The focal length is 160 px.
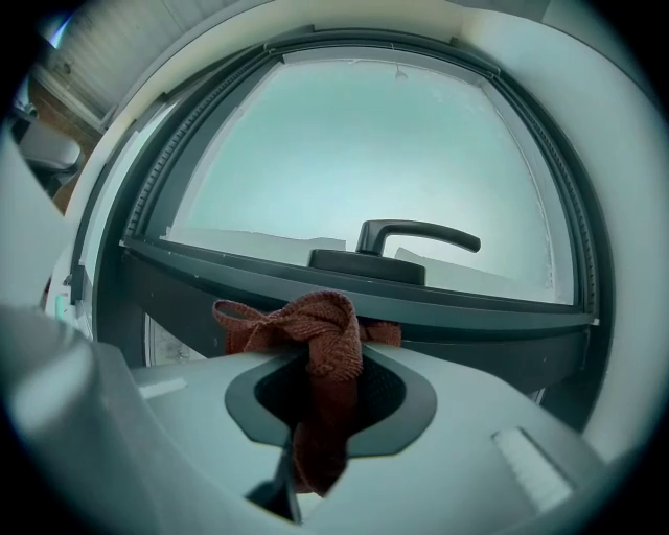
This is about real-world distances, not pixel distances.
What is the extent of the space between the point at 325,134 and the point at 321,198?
0.453ft

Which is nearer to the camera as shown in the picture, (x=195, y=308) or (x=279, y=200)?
(x=195, y=308)

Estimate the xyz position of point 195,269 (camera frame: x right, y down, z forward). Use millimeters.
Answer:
(-126, 7, 117)

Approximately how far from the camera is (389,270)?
0.457 ft

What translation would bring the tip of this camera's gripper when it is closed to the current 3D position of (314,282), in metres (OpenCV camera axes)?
(-0.009, -0.037, 0.015)

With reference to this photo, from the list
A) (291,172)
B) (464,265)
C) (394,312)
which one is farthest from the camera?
(291,172)

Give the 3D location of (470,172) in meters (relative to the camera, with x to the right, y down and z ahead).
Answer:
(0.229, -0.150, 0.195)

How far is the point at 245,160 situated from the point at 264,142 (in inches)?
2.02

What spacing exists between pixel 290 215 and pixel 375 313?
0.166m

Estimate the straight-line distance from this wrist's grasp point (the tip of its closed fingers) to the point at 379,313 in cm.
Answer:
4.3

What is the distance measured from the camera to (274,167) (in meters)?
0.227

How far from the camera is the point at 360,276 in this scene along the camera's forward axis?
13.6 cm

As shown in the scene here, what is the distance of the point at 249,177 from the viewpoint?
0.230 meters

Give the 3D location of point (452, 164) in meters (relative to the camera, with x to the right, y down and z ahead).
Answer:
(0.194, -0.161, 0.200)

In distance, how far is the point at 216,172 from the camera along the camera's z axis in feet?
0.805

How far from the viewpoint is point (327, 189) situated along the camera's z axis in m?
0.208

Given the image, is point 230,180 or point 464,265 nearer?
point 464,265

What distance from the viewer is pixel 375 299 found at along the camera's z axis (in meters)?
0.099

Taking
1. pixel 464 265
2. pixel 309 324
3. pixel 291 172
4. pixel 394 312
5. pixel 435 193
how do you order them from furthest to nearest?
pixel 291 172 > pixel 435 193 > pixel 464 265 > pixel 394 312 > pixel 309 324

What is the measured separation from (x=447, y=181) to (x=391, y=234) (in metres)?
0.153

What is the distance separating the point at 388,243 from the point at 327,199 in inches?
3.92

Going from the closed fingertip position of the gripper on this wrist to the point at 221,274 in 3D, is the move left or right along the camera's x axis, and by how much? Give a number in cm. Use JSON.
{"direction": "left", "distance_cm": 8.6}

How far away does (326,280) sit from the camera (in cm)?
12.3

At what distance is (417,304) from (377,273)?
50mm

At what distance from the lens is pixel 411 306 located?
96mm

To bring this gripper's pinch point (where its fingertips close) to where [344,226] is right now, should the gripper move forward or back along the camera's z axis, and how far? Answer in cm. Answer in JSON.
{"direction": "forward", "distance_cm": 8.8}
